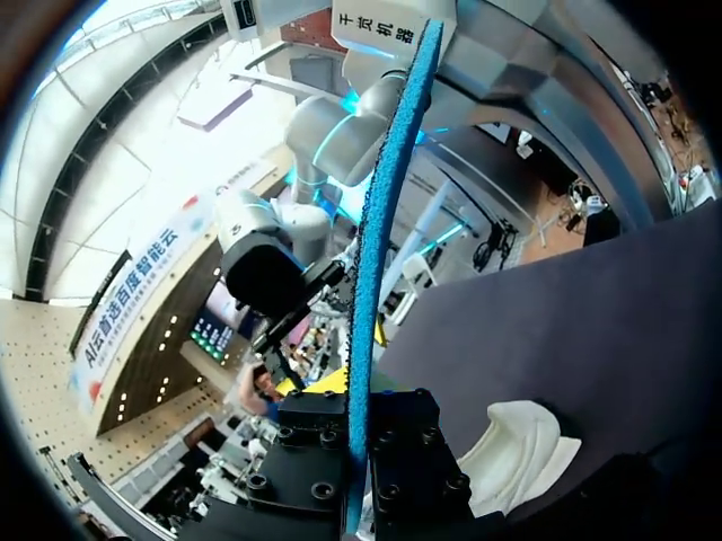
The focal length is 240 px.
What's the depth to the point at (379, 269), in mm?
61

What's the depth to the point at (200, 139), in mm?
3673

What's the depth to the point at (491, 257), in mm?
2195

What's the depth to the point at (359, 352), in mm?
62

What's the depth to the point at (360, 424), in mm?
62

